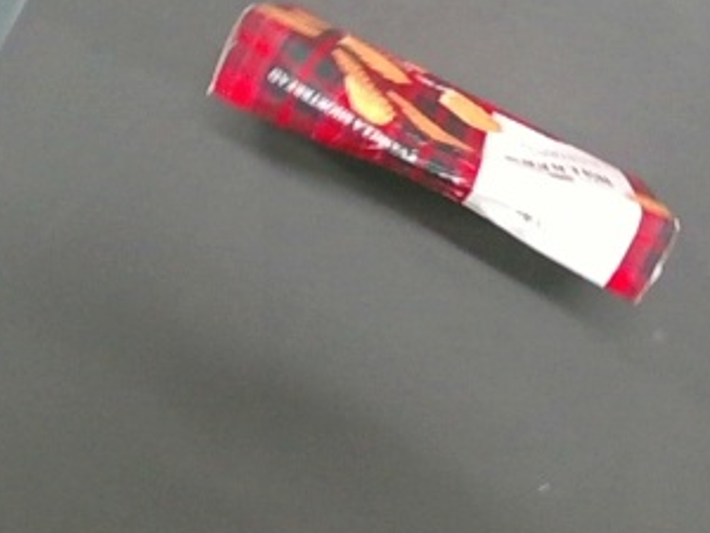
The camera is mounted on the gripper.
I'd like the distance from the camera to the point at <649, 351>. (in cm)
51.5
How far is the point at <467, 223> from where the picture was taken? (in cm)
51.2
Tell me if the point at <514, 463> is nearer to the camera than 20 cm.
no
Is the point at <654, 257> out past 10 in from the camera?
yes
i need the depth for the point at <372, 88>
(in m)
0.414
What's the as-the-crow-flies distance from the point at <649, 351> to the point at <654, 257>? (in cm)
12.9
